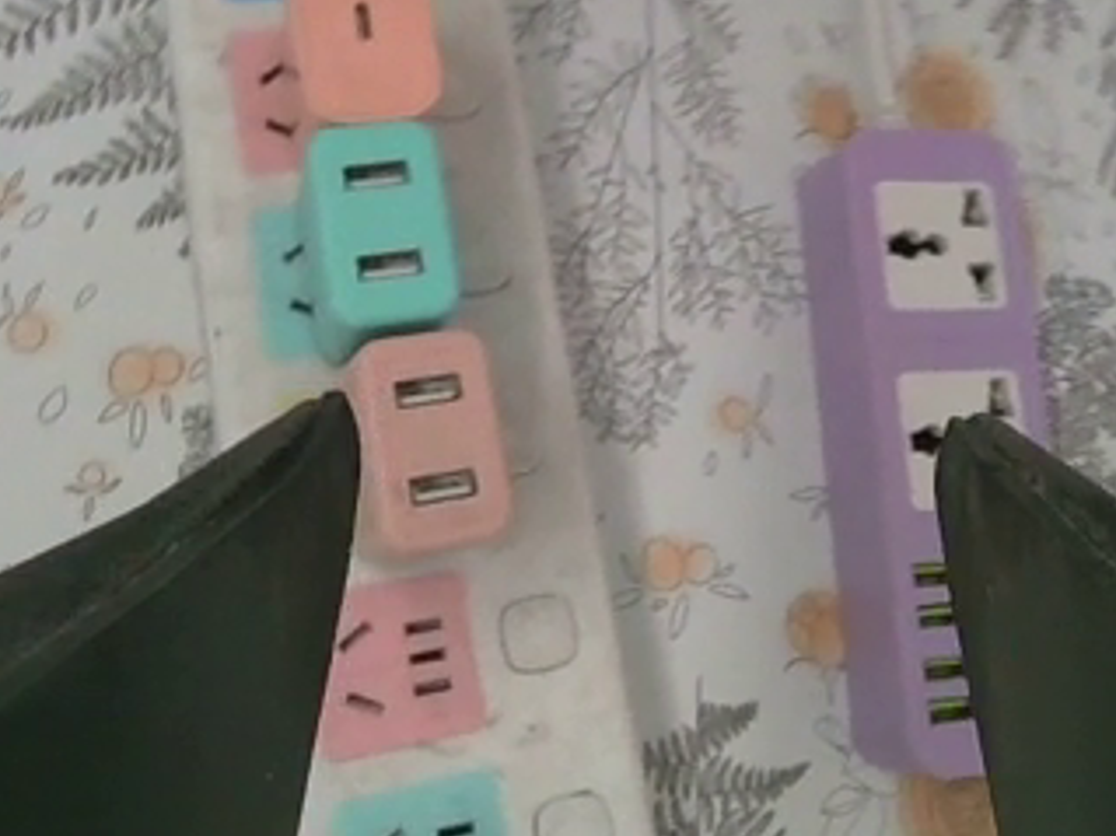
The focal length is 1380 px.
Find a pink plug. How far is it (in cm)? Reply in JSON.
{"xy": [418, 438], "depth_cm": 25.4}
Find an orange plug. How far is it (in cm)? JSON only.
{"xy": [369, 26], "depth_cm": 27.6}
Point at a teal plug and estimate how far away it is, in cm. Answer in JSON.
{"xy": [386, 225], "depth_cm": 26.3}
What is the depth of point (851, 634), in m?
0.344
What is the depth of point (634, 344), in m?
0.352
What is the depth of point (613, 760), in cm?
29.5
